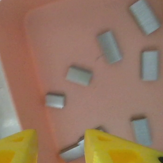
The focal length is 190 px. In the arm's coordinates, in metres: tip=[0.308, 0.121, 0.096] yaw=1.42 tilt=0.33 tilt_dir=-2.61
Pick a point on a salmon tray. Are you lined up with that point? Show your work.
Salmon tray: at (10, 68)
Spot straight below the gripper: (78, 88)
Offset right in the image: about -0.050 m
Offset up in the image: about 0.025 m
Image right, in the arm's axes = (cos(yaw), sin(yaw)) = (cos(1.42), sin(1.42)) = (0.150, 0.989)
Image up, in the arm's axes = (-sin(yaw), cos(yaw)) = (-0.989, 0.150)
Move = offset right * image right + offset up * image up = -0.050 * (0.150, 0.989) + 0.025 * (-0.989, 0.150) = (-0.032, -0.046) m
New position = tip + move = (0.308, 0.121) + (-0.032, -0.046) = (0.276, 0.075) m
Distance to move = sqrt((-0.032)^2 + (-0.046)^2) = 0.056 m
Lined up (within 0.02 m)? 0.056 >= 0.02, so no
